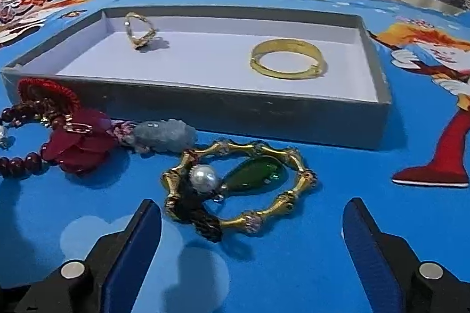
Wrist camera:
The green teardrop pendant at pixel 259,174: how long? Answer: Around 3.3 cm, longest side.
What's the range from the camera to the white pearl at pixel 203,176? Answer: Estimated at 15.6 cm.
